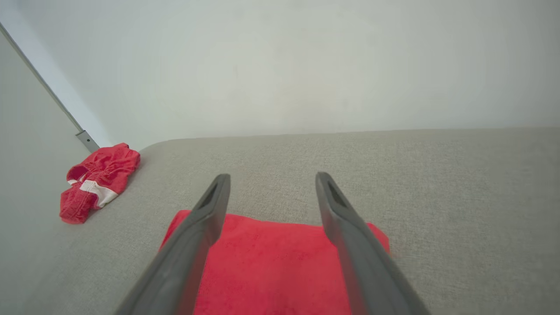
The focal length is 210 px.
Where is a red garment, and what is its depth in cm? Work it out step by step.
Location: (98, 177)
Endpoints: (60, 208), (133, 150)
Size in pixels = √((133 − 60)² + (208 − 150)²) = 93 px
Real size ≈ 18.2 cm
Distance from the camera = focal length × real size ÷ size in pixels = 210 × 18.2 ÷ 93 = 41.1 cm
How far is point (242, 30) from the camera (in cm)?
49.8
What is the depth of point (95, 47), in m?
0.710
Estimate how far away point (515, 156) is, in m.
0.245
